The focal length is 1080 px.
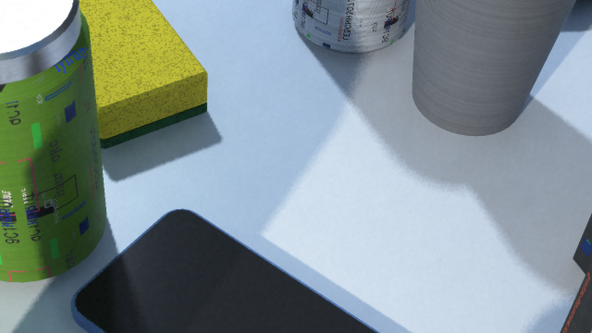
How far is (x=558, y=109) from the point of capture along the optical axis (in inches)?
22.97

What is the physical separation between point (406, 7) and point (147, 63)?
148 mm

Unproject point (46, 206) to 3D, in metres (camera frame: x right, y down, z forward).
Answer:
(-0.103, 0.017, 0.446)

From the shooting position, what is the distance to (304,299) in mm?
478

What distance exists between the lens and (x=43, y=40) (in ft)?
1.288

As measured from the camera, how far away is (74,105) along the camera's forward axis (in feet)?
1.383

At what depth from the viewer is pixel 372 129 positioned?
0.564 m

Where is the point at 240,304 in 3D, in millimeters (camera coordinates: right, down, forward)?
(-24, 60, 474)

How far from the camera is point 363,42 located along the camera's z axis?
59.1 centimetres

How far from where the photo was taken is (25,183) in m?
0.431

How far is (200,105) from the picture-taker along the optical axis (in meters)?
0.558

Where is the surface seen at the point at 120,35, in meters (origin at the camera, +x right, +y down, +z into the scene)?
(-0.090, -0.067, 0.557)

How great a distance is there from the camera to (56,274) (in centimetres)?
48.0
